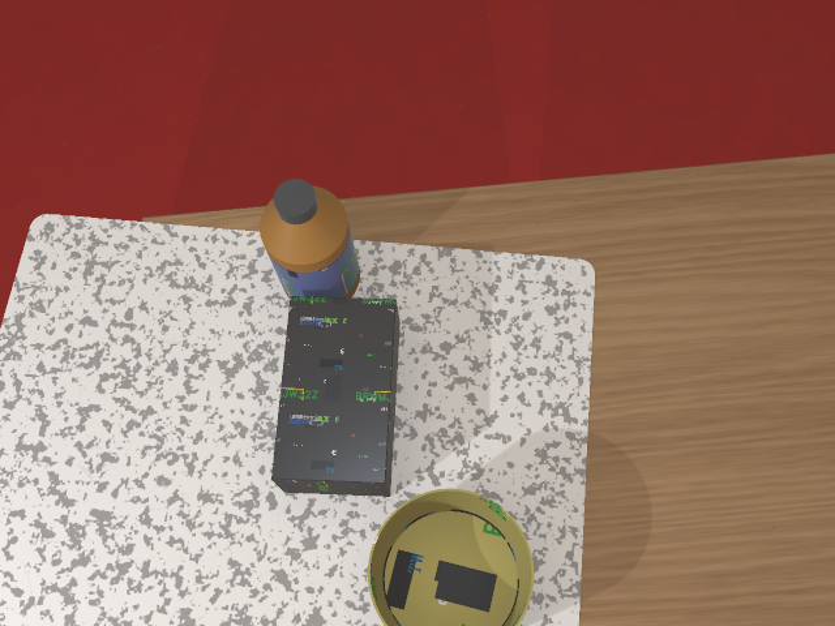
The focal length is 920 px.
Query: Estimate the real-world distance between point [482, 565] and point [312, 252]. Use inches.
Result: 10.4in
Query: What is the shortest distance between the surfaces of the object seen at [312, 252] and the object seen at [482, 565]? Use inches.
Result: 7.1in
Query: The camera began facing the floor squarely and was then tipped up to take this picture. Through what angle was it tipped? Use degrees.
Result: 21 degrees
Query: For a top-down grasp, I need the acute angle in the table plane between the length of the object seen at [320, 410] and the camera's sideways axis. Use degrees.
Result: 87 degrees
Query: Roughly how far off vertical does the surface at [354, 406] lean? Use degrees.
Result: 90 degrees
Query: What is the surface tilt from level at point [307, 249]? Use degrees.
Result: 54 degrees
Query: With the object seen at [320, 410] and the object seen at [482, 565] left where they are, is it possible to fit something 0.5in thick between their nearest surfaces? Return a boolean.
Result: true
